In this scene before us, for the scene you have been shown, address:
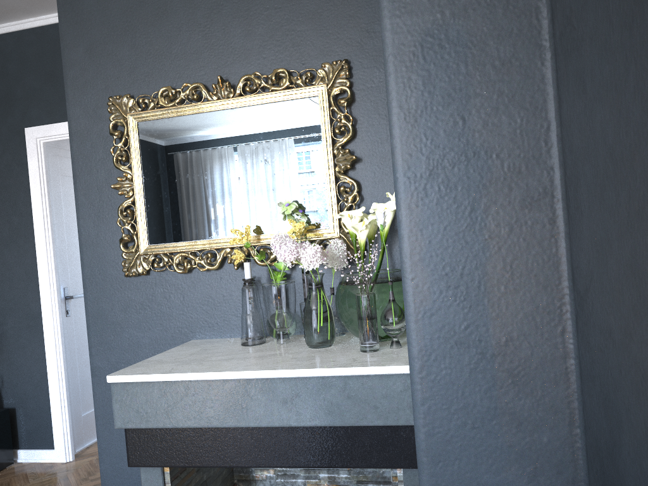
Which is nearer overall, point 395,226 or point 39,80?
point 395,226

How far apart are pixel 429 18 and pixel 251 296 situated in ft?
4.27

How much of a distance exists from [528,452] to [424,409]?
20 cm

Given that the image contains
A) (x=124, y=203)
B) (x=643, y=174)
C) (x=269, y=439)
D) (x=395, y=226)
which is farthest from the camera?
(x=124, y=203)

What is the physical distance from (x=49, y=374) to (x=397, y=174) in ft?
11.6

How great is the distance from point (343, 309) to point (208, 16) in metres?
1.34

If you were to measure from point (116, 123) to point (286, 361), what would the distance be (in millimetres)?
1325

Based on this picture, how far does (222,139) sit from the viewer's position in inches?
89.9

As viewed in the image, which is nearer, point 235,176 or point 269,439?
point 269,439

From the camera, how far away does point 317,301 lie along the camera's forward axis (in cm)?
192

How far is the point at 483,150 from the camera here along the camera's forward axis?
40.4 inches

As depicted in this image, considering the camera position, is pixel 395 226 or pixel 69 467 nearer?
pixel 395 226

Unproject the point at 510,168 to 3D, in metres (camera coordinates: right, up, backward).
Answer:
(0.34, 0.15, -1.02)

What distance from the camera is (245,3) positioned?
7.43ft

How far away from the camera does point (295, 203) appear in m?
2.18

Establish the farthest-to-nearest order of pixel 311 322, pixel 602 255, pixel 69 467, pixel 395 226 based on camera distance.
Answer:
1. pixel 69 467
2. pixel 395 226
3. pixel 311 322
4. pixel 602 255

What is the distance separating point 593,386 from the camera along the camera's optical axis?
35.4 inches

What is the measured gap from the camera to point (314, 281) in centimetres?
193

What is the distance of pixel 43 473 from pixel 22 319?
3.37ft

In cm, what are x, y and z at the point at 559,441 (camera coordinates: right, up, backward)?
(43, -34, -101)

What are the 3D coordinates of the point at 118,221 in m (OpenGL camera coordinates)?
(-0.87, 0.13, -2.38)

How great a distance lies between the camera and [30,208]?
3.84 meters

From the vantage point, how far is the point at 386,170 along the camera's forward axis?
2161 millimetres
